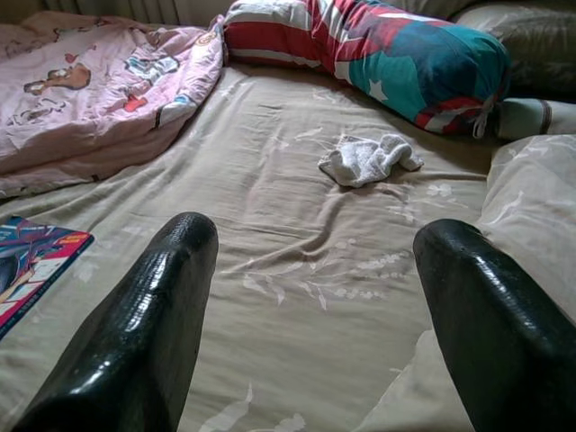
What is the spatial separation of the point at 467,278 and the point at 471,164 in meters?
0.710

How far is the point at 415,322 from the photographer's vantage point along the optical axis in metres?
0.456

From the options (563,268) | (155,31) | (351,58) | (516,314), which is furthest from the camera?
(155,31)

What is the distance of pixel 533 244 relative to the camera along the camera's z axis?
1.326 feet

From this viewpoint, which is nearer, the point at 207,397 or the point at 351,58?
the point at 207,397

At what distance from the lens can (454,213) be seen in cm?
61.1

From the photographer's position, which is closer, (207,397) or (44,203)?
(207,397)

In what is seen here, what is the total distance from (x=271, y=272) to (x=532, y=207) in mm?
353

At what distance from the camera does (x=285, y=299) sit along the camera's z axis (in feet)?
1.598

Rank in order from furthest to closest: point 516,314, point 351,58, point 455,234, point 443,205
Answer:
point 351,58
point 443,205
point 455,234
point 516,314

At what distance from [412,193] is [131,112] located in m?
0.655

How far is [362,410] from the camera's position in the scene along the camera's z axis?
14.73 inches

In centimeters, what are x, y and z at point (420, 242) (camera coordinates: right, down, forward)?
(3.8, 0.7, 10.4)

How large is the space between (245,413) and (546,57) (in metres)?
0.952

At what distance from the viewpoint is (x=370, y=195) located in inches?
25.83

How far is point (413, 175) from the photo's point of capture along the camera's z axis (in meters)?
0.694

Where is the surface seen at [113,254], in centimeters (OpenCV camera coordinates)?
(-26.6, 5.7, 55.7)

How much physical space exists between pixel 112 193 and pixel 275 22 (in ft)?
2.160

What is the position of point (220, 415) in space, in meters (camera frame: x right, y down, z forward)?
(-0.069, 0.204, 0.374)

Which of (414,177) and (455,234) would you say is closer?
(455,234)

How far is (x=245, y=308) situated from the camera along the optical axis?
18.81 inches

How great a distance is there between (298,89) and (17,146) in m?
0.638

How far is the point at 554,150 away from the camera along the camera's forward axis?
1.849 feet
